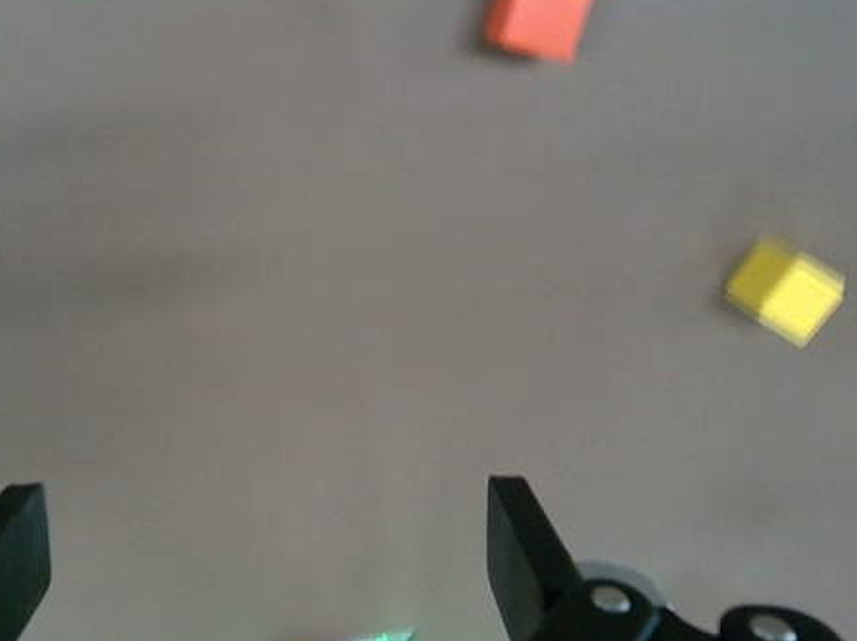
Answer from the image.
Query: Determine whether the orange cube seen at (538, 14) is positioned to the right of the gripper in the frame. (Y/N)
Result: Y
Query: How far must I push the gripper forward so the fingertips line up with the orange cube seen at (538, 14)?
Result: 34 centimetres
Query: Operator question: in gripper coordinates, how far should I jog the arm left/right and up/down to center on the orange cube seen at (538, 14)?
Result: right by 15 centimetres and up by 16 centimetres
